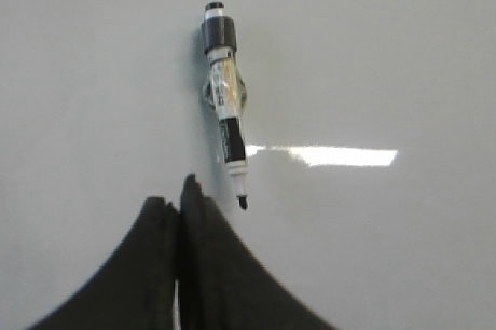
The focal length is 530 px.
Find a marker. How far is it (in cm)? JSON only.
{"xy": [225, 88], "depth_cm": 35.1}
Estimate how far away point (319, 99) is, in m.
0.37
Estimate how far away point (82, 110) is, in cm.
37.3
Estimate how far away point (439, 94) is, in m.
0.37
